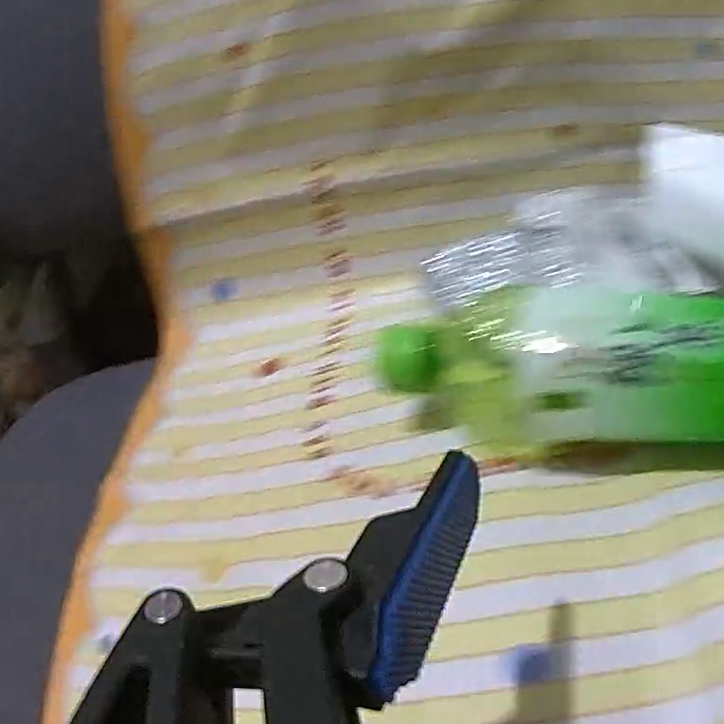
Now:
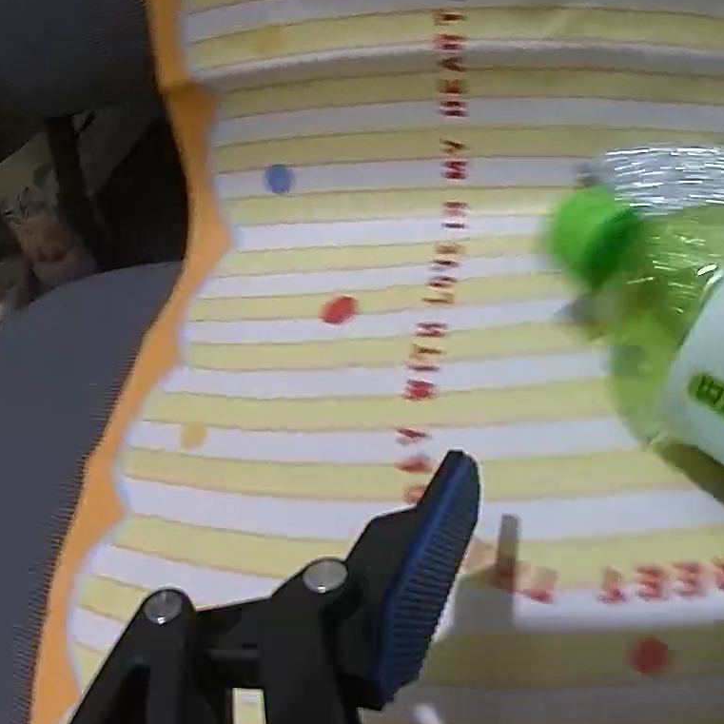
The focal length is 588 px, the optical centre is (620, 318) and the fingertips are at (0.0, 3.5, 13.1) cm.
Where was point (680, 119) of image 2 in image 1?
[475, 209]
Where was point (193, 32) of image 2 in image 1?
[154, 192]
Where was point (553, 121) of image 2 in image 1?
[391, 226]
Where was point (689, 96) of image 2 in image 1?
[479, 192]
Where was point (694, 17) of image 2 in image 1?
[471, 137]
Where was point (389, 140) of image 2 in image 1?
[290, 254]
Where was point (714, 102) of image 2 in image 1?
[496, 192]
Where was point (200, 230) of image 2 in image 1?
[170, 332]
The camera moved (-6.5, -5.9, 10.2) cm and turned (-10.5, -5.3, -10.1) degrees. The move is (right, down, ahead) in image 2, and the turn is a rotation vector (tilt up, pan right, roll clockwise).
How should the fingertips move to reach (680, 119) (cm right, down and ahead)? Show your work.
Same point in image 1: (475, 209)
Lens distortion: too large to triangulate
Depth ~ 24.4 cm
Right of the camera ~ 2.6 cm
Down from the camera ~ -8.6 cm
From the fingertips = (right, down, depth) - fingertips = (2.6, -8.6, 24.4) - (0.0, 3.5, 13.1) = (2.6, -12.1, 11.3) cm
Is that point where the fingertips would close? no
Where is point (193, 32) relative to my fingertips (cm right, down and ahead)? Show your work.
Same point in image 1: (154, 192)
Lens distortion: too large to triangulate
Depth ~ 18.5 cm
Right of the camera ~ -18.9 cm
Down from the camera ~ -12.6 cm
From the fingertips = (right, down, depth) - fingertips = (-18.9, -12.6, 18.5) - (0.0, 3.5, 13.1) = (-18.9, -16.1, 5.4) cm
Is that point where the fingertips would close? no
